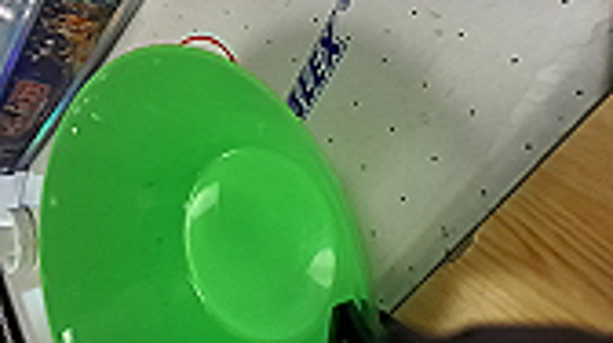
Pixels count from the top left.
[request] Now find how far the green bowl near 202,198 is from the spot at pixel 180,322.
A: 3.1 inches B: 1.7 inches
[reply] A
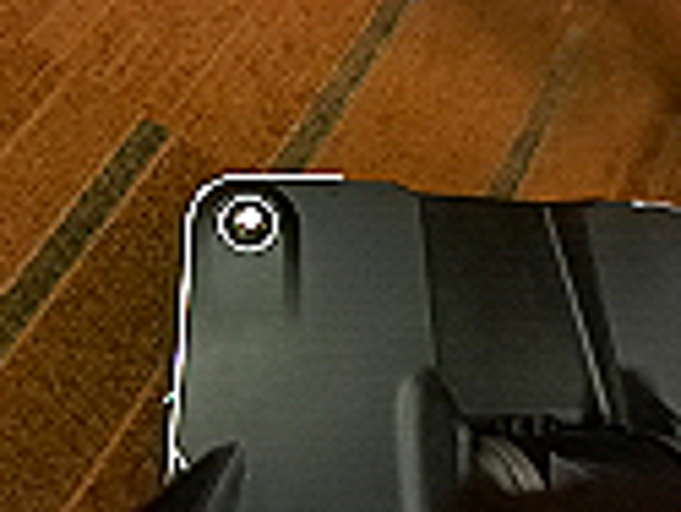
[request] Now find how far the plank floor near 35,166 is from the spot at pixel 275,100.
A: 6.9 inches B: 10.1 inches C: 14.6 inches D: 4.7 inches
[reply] C
